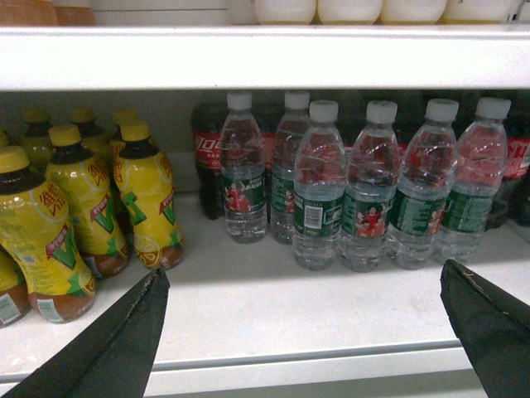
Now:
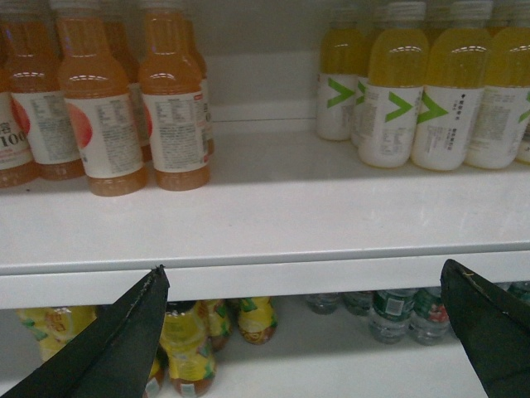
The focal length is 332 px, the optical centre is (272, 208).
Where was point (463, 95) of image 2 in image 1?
out of view
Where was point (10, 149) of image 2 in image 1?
out of view
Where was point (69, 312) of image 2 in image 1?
out of view
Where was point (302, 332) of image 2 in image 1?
[216, 260]
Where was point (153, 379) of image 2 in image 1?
[6, 295]
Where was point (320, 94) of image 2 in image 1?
out of view
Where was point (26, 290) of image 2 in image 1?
out of view
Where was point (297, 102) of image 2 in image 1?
out of view
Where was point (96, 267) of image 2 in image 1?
out of view
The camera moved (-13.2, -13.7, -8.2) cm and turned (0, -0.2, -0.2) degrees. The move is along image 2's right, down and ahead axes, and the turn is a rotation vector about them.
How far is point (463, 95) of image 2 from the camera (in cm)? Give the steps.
Same point in image 1: out of view, so can't triangulate
Depth ~ 35.7 cm
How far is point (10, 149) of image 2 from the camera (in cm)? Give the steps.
Same point in image 1: out of view, so can't triangulate
Depth ~ 37.1 cm
